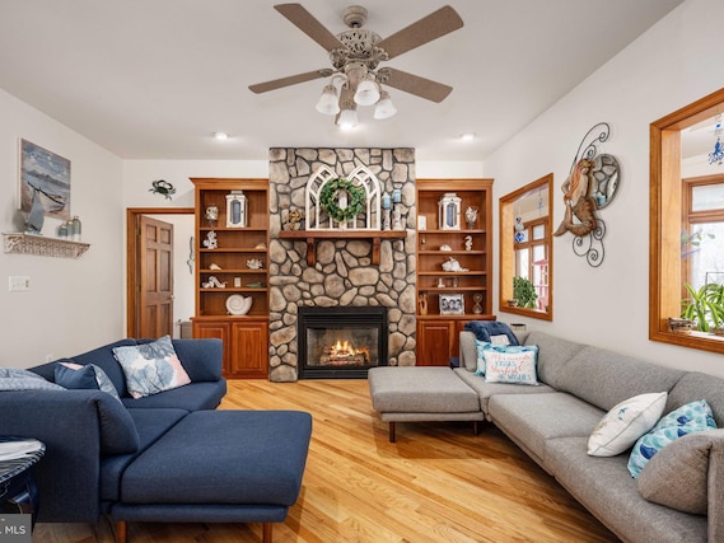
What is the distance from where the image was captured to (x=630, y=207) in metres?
2.62

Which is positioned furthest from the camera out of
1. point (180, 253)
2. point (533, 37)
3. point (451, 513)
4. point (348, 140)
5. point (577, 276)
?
point (180, 253)

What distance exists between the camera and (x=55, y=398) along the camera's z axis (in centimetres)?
161

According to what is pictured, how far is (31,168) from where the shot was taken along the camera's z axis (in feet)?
10.9

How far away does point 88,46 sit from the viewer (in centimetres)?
248

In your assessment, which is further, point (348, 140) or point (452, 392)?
point (348, 140)

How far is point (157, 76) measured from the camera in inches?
114

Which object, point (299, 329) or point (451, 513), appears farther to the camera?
point (299, 329)

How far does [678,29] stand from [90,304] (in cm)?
543

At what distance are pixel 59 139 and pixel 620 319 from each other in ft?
16.7

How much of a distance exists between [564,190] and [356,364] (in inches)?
113

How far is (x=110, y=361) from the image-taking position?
8.63ft

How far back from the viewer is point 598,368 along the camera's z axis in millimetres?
2549

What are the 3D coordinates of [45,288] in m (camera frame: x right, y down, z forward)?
(-2.89, 0.15, 3.47)

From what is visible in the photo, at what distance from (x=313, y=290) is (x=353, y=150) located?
5.78 ft

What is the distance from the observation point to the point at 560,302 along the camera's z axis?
11.3 feet

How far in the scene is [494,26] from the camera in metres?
2.37

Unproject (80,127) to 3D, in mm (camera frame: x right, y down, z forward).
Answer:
(-2845, -1453, 3861)

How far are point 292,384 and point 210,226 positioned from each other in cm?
220

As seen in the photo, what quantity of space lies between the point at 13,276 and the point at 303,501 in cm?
296

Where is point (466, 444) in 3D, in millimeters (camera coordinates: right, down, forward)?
(775, 1290, 2938)

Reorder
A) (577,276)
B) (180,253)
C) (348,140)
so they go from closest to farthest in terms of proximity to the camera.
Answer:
1. (577,276)
2. (348,140)
3. (180,253)
